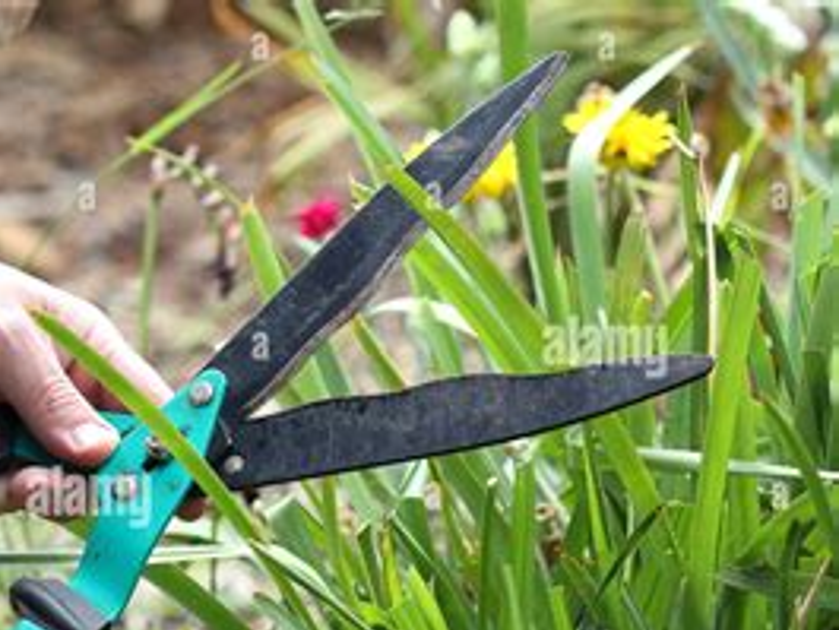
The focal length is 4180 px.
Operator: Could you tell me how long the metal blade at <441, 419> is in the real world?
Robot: 0.20 m
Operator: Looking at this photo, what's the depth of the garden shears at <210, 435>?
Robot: 1.70 m
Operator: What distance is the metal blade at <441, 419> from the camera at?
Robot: 1.68 m
